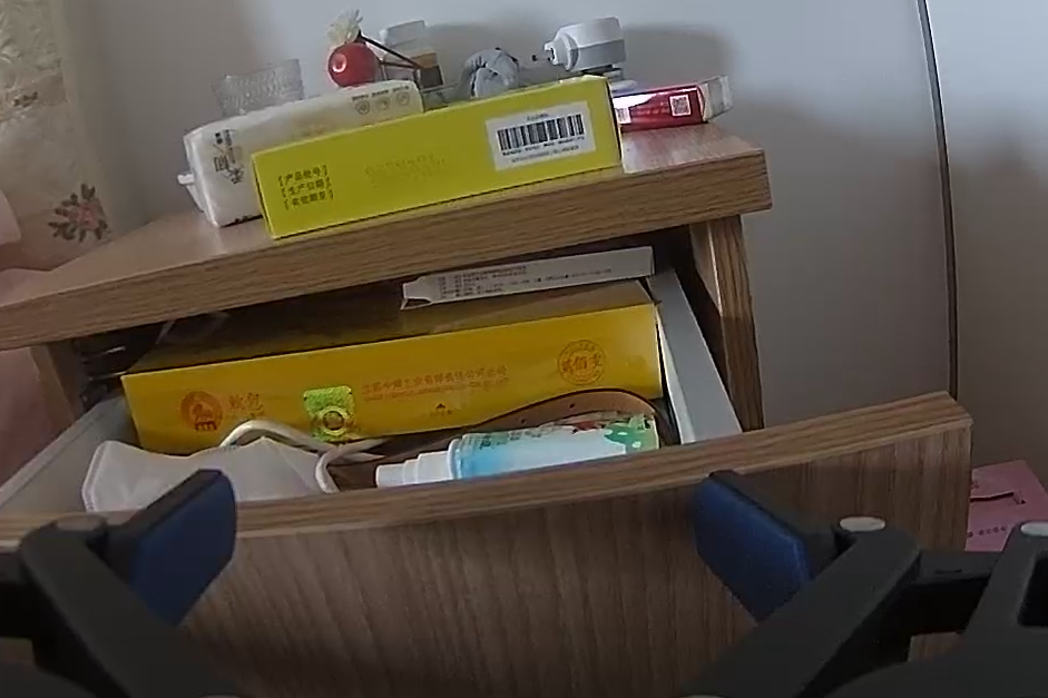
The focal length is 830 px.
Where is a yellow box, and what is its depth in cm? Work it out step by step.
Pixel: (464, 148)
Opposite edges: (259, 192), (614, 118)
Apparent size = √((614 - 259)² + (192 - 118)²) = 363 px
Real size ≈ 16.2 cm
Depth = focal length · real size / apparent size = 830 · 16.2 / 363 = 37.0 cm
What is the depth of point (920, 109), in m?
0.75
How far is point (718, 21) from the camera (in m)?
0.75
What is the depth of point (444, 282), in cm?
42.1
